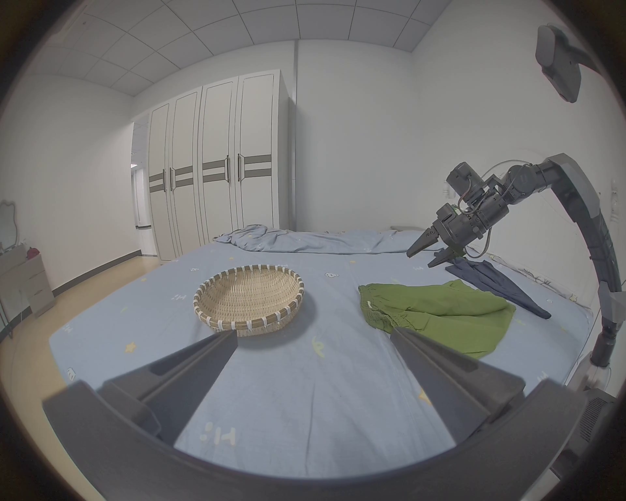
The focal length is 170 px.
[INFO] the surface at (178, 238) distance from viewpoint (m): 1.5
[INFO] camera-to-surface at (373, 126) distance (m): 1.6
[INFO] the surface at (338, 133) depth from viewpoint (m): 1.6
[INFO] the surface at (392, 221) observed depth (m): 1.9
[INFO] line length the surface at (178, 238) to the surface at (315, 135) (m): 1.9
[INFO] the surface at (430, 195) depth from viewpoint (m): 1.7
